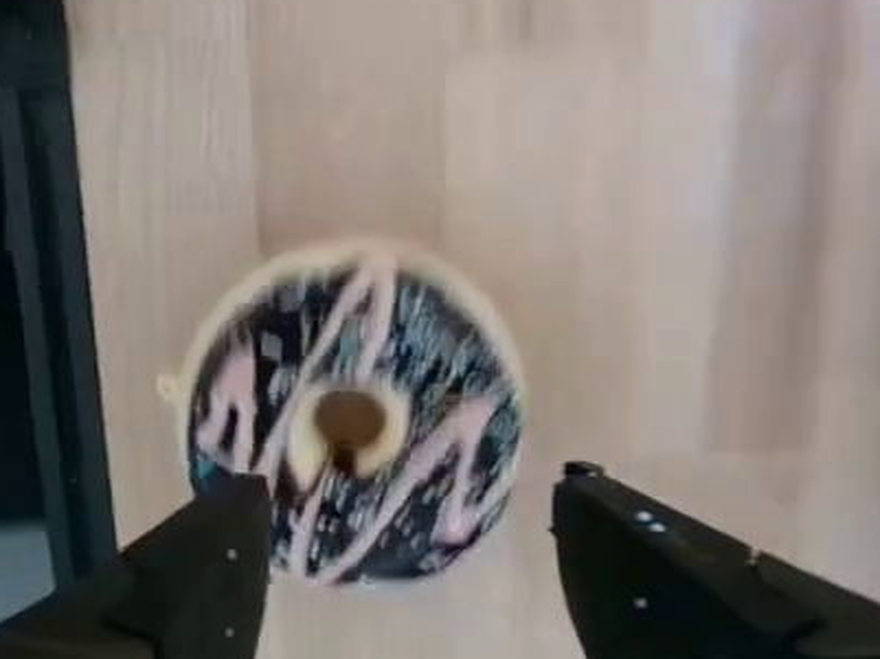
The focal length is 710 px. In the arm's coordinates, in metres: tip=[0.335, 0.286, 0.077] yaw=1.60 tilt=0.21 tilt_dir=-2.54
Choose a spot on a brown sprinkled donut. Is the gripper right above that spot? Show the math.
Brown sprinkled donut: at (352, 416)
Going straight down, the gripper lands at: (416, 417)
Offset right in the image ≈ -0.014 m
Offset up in the image ≈ -0.001 m
Image right, in the arm's axes = (cos(yaw), sin(yaw)) = (cos(1.60), sin(1.60)) = (-0.029, 1.000)
Image up, in the arm's axes = (-sin(yaw), cos(yaw)) = (-1.000, -0.029)
Move = offset right × image right + offset up × image up = -0.014 × (-0.029, 1.000) + (-0.001) × (-1.000, -0.029) = (0.001, -0.014) m
New position = tip + move = (0.335, 0.286) + (0.001, -0.014) = (0.336, 0.272) m
Length of the move = √(0.001² + (-0.014)²) = 0.014 m
Lined up (within 0.02 m)? 0.014 < 0.02, so yes
